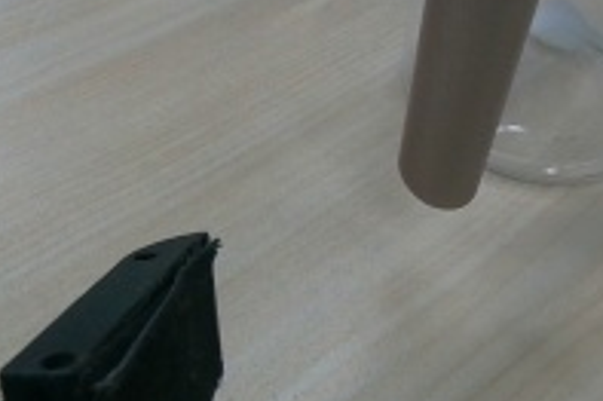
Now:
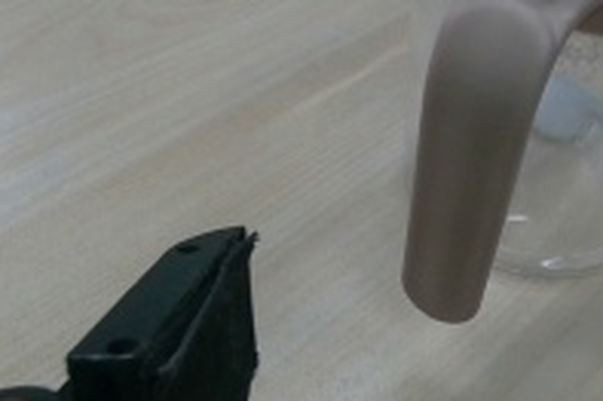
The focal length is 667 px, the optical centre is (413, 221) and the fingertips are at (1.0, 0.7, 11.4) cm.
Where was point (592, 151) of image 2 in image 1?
[592, 64]
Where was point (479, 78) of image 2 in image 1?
out of view
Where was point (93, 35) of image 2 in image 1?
out of view
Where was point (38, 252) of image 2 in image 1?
[21, 133]
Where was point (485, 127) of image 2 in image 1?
out of view
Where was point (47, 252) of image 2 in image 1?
[30, 133]
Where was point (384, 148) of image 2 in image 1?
[383, 53]
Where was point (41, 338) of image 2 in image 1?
[21, 215]
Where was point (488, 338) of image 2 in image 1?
[481, 237]
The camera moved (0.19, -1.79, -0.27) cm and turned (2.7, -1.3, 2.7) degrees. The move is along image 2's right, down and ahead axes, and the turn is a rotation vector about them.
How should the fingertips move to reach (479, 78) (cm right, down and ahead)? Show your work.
In image 1: out of view, so can't triangulate
Depth by eye: about 10.2 cm
Right of the camera = (x - centre x) * depth / focal length = (479 - 413) * 10.2 / 667 = 1.0 cm
Down from the camera = (y - centre y) * depth / focal length = (78 - 221) * 10.2 / 667 = -2.2 cm
From the fingertips = (right, down, depth) - fingertips = (1.0, -2.2, 10.2) - (1.0, 0.7, 11.4) = (0.0, -2.9, -1.2) cm
If I closed now, would that point be between the fingertips? no
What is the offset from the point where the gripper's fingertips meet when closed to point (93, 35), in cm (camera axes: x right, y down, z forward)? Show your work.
In image 1: out of view, so can't triangulate
Depth by eye: about 23.1 cm
Right of the camera = (x - centre x) * depth / focal length = (93 - 413) * 23.1 / 667 = -11.1 cm
Down from the camera = (y - centre y) * depth / focal length = (35 - 221) * 23.1 / 667 = -6.4 cm
From the fingertips = (right, down, depth) - fingertips = (-11.1, -6.4, 23.1) - (1.0, 0.7, 11.4) = (-12.1, -7.1, 11.7) cm
If I closed now, would that point be between the fingertips? no
